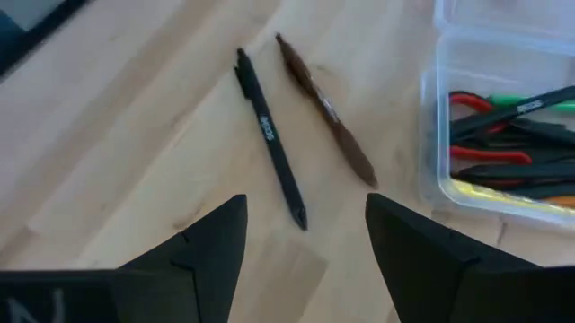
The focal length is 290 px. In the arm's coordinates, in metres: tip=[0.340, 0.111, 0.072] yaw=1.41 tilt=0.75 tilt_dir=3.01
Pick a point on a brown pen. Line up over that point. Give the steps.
Brown pen: pixel (360, 164)
Spot straight below the gripper: (305, 238)
Offset right in the picture: about 0.038 m
Offset up in the picture: about 0.049 m
Picture right, in the arm's axes = (cos(yaw), sin(yaw)) = (cos(1.41), sin(1.41)) = (0.160, 0.987)
Picture up, in the arm's axes = (-sin(yaw), cos(yaw)) = (-0.987, 0.160)
Move = offset right * picture right + offset up * picture up = 0.038 * (0.160, 0.987) + 0.049 * (-0.987, 0.160) = (-0.042, 0.045) m
Goal = tip + move = (0.340, 0.111) + (-0.042, 0.045) = (0.298, 0.156) m
Length of the move = sqrt((-0.042)^2 + 0.045^2) = 0.062 m
Lined up to begin with (within 0.02 m)? 0.062 >= 0.02, so no
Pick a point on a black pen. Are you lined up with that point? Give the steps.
Black pen: pixel (244, 68)
Spot straight below the gripper: (305, 238)
Offset right in the picture: about -0.044 m
Offset up in the picture: about 0.125 m
Picture right, in the arm's axes = (cos(yaw), sin(yaw)) = (cos(1.41), sin(1.41)) = (0.160, 0.987)
Picture up, in the arm's axes = (-sin(yaw), cos(yaw)) = (-0.987, 0.160)
Move = offset right * picture right + offset up * picture up = -0.044 * (0.160, 0.987) + 0.125 * (-0.987, 0.160) = (-0.130, -0.023) m
Goal = tip + move = (0.340, 0.111) + (-0.130, -0.023) = (0.210, 0.088) m
Length of the move = sqrt((-0.130)^2 + (-0.023)^2) = 0.132 m
Lined up (within 0.02 m)? 0.132 >= 0.02, so no
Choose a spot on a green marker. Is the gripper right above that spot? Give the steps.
Green marker: pixel (499, 100)
Spot straight below the gripper: (305, 238)
Offset right in the picture: about 0.144 m
Offset up in the picture: about 0.098 m
Picture right, in the arm's axes = (cos(yaw), sin(yaw)) = (cos(1.41), sin(1.41)) = (0.160, 0.987)
Picture up, in the arm's axes = (-sin(yaw), cos(yaw)) = (-0.987, 0.160)
Move = offset right * picture right + offset up * picture up = 0.144 * (0.160, 0.987) + 0.098 * (-0.987, 0.160) = (-0.074, 0.158) m
Goal = tip + move = (0.340, 0.111) + (-0.074, 0.158) = (0.266, 0.269) m
Length of the move = sqrt((-0.074)^2 + 0.158^2) = 0.174 m
Lined up (within 0.02 m)? 0.174 >= 0.02, so no
